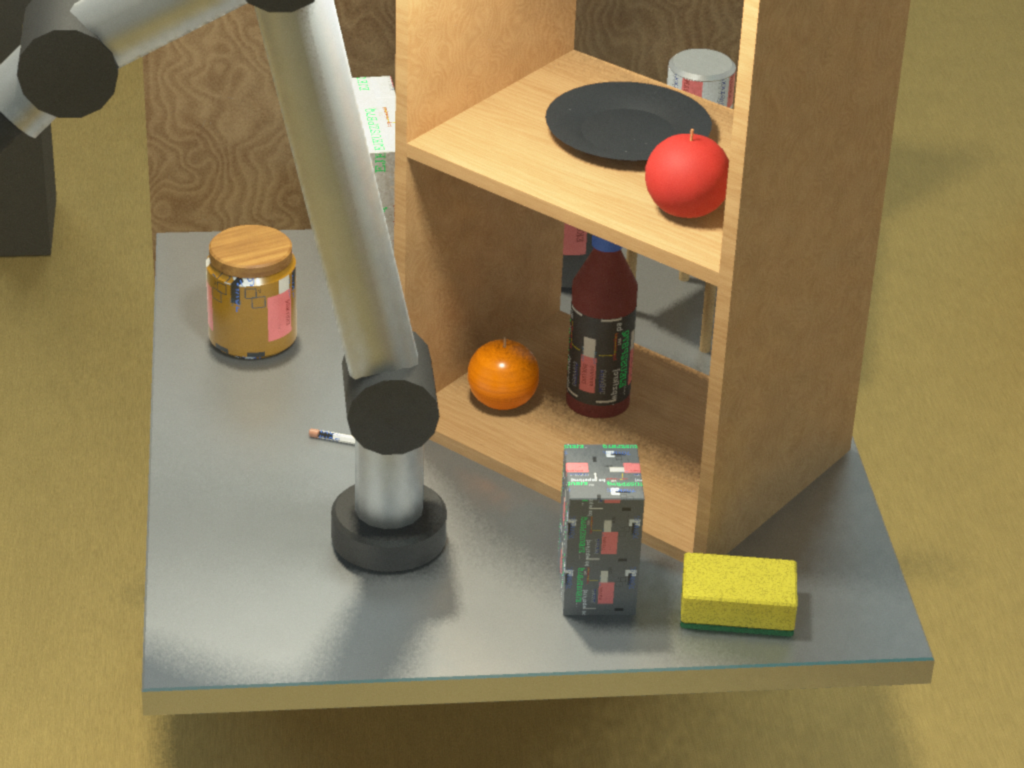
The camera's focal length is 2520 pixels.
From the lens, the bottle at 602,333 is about 2.4 meters away.
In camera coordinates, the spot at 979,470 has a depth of 3.4 meters.
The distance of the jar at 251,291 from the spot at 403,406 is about 0.4 meters.
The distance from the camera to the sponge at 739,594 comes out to 2.2 meters.
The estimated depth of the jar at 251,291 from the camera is 2.5 meters.
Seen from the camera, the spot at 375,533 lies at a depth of 2.2 meters.
